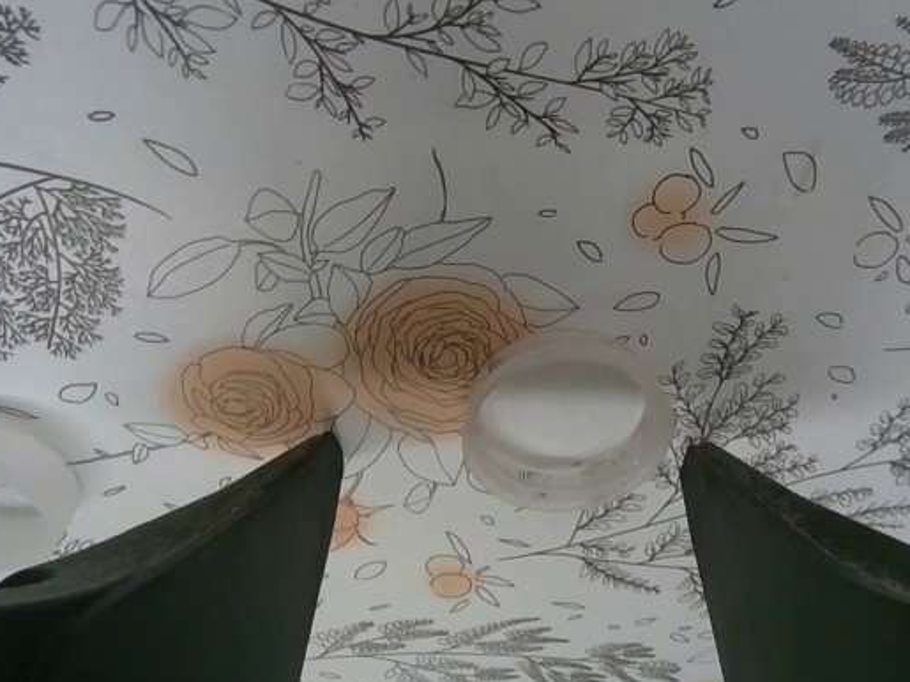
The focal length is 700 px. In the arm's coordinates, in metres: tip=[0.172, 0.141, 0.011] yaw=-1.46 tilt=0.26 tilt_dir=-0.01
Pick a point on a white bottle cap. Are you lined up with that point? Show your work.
White bottle cap: pixel (13, 490)
Going straight down, the gripper lands at: (509, 439)
Error right in the image: about -0.110 m
Error up in the image: about -0.009 m
Image right, in the arm's axes = (cos(yaw), sin(yaw)) = (cos(-1.46), sin(-1.46)) = (0.111, -0.994)
Image up, in the arm's axes = (-sin(yaw), cos(yaw)) = (0.994, 0.111)
Move = error right * image right + error up * image up = -0.110 * (0.111, -0.994) + (-0.009) * (0.994, 0.111) = (-0.021, 0.108) m
Target = tip + move = (0.172, 0.141) + (-0.021, 0.108) = (0.151, 0.249) m
Distance to move = sqrt((-0.021)^2 + 0.108^2) = 0.110 m
Lined up (within 0.02 m)? 0.110 >= 0.02, so no
